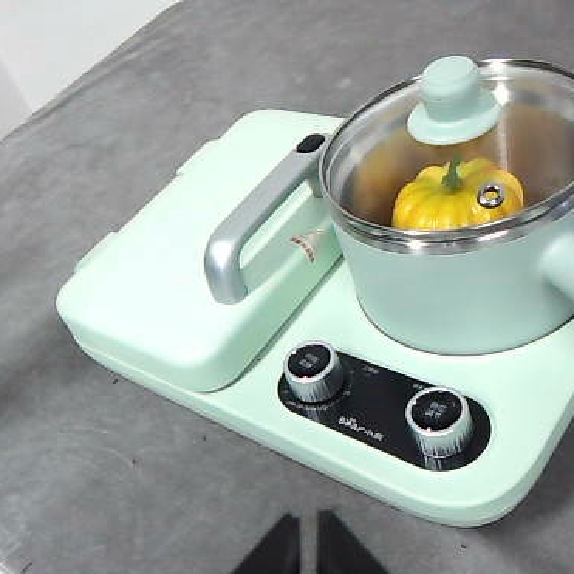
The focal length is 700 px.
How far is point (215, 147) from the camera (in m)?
0.57
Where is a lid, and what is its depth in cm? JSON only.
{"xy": [525, 115], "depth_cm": 40.3}
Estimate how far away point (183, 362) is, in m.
0.43
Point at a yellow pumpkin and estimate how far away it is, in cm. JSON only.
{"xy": [438, 200], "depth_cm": 41.8}
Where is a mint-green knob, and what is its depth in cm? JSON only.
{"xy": [455, 112], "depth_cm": 35.9}
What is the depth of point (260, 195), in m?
0.44
